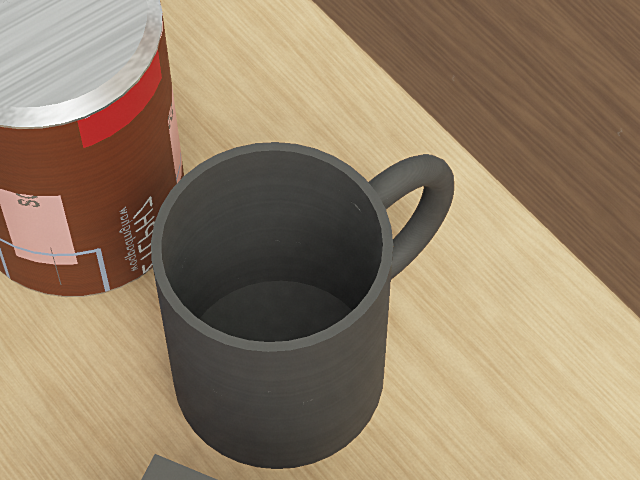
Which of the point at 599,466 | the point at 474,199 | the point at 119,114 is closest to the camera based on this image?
the point at 119,114

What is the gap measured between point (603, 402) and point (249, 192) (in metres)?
0.137

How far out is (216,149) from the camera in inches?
23.80

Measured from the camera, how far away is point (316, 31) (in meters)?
0.631

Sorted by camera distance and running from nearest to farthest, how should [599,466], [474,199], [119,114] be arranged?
1. [119,114]
2. [599,466]
3. [474,199]

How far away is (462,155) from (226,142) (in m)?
0.084

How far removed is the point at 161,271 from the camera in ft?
1.584

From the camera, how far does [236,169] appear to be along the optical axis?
509 millimetres

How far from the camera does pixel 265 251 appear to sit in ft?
1.821

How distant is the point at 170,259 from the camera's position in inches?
20.04

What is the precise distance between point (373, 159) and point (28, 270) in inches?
5.09

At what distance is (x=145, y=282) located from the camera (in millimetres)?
577

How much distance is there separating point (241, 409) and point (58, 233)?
0.083 m

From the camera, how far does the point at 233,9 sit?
0.636 metres

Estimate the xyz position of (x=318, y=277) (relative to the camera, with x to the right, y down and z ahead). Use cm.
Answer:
(-0.1, 1.3, 56.5)

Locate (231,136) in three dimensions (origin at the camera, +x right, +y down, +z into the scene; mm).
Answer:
(-32, -37, 607)

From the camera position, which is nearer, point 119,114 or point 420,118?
point 119,114

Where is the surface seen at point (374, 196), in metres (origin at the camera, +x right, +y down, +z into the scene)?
(0.016, -0.013, 0.495)

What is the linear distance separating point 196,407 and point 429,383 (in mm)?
81

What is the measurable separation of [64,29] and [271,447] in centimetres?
14.3

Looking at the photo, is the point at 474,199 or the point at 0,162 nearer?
the point at 0,162

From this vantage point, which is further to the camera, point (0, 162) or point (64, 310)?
point (64, 310)

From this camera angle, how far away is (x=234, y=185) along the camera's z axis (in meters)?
0.516
